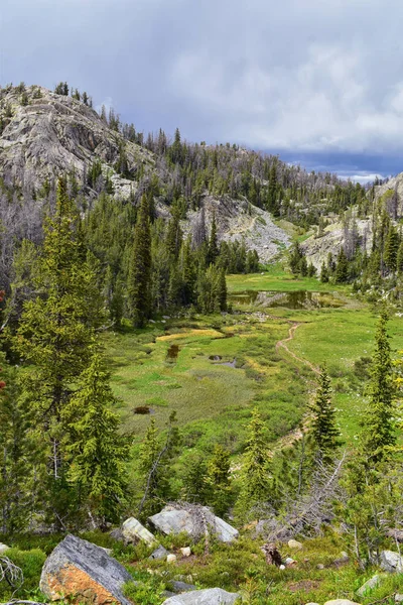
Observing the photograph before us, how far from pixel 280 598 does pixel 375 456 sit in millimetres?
12372

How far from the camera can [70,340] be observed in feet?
56.5

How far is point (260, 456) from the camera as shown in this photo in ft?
55.7

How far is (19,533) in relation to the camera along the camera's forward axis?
35.5 feet

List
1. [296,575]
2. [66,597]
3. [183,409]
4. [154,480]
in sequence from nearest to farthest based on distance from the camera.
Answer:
[66,597]
[296,575]
[154,480]
[183,409]

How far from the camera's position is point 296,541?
43.1 ft

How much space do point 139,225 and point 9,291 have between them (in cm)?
2697

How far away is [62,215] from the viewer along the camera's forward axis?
17703 millimetres

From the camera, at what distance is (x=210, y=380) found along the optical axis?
4206cm

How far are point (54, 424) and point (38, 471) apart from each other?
15.8 ft

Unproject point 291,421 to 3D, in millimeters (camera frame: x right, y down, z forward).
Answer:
(7791, 10316, 31094)

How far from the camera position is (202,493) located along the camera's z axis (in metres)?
16.7

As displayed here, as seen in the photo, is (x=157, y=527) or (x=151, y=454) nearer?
(x=157, y=527)

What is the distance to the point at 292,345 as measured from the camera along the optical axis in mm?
55906

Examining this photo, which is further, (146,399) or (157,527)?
(146,399)

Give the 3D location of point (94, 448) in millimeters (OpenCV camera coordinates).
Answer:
(-4107, 5572, 13773)

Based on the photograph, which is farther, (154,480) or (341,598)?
(154,480)

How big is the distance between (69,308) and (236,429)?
18.3 m

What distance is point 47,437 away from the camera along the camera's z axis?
47.9 feet

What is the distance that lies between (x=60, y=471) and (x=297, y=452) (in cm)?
1188

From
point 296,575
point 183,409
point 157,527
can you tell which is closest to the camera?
point 296,575

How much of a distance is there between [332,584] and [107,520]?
9.18m

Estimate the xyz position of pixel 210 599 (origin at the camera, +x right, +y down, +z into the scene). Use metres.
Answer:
(0.18, 6.22, 7.54)
